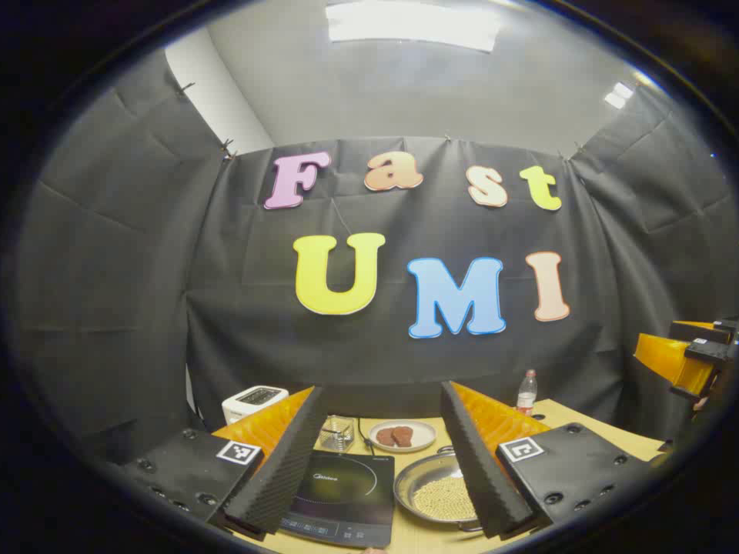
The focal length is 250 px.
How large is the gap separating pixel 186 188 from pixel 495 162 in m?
1.50

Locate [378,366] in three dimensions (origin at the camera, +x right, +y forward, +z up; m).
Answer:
(0.030, 0.830, -0.365)

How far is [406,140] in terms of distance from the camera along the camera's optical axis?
106.9cm

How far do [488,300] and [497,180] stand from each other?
0.65m

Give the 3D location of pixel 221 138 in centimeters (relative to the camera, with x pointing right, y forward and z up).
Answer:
(-92.6, 109.4, 97.3)

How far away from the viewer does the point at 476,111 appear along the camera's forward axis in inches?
69.76

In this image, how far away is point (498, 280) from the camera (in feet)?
2.85

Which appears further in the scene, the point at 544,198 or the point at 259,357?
the point at 544,198

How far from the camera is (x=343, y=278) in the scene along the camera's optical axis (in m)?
0.92

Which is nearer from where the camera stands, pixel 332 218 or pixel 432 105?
pixel 332 218

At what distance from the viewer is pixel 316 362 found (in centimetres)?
84.5

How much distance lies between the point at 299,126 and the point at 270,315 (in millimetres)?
2542

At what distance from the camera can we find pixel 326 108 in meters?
1.98

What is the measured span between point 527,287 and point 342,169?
1.00 metres

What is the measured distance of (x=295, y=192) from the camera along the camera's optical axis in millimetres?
1038

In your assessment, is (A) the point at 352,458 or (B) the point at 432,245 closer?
(A) the point at 352,458

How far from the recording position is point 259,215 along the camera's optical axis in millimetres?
1012

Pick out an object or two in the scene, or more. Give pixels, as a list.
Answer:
- black cooktop [345,496]
- small glass [336,432]
